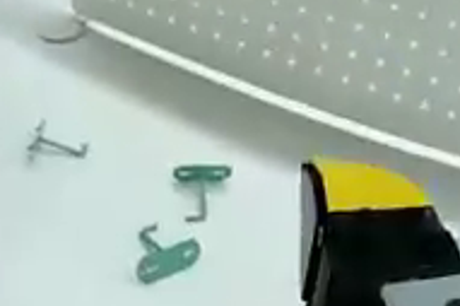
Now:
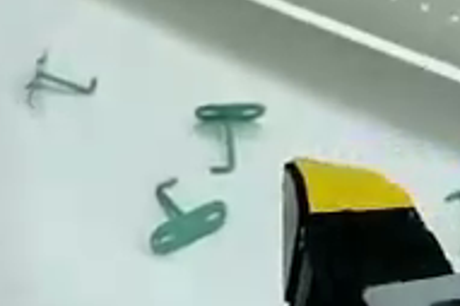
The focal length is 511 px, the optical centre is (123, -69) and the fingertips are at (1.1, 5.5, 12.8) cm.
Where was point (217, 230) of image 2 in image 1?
[191, 265]
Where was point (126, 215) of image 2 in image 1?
[112, 254]
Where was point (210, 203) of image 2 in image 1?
[186, 241]
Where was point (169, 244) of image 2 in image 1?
[152, 274]
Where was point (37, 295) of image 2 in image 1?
out of view
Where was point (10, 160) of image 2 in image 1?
[10, 207]
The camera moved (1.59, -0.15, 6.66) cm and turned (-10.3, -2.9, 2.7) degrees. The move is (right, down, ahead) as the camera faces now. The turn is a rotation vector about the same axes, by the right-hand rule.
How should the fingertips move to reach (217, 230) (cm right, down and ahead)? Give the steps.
Match in image 1: (191, 265)
Lens distortion: too large to triangulate
Depth by eye ≈ 23.8 cm
Right of the camera ≈ 5.0 cm
Down from the camera ≈ 16.1 cm
From the fingertips = (right, down, depth) - fingertips = (5.0, 16.1, 23.8) - (1.1, 5.5, 12.8) = (3.9, 10.6, 11.0) cm
Between the fingers? no
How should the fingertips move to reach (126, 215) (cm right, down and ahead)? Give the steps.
Match in image 1: (112, 254)
Lens distortion: too large to triangulate
Depth by eye ≈ 25.1 cm
Right of the camera ≈ 0.1 cm
Down from the camera ≈ 15.7 cm
From the fingertips = (right, down, depth) - fingertips = (0.1, 15.7, 25.1) - (1.1, 5.5, 12.8) = (-1.0, 10.2, 12.3) cm
Between the fingers? no
